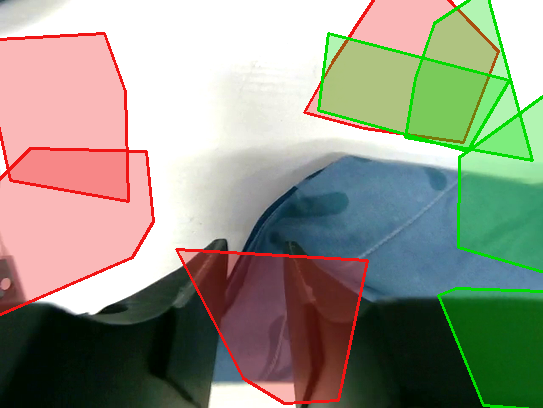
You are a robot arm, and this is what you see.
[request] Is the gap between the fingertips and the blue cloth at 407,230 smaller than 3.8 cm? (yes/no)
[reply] No
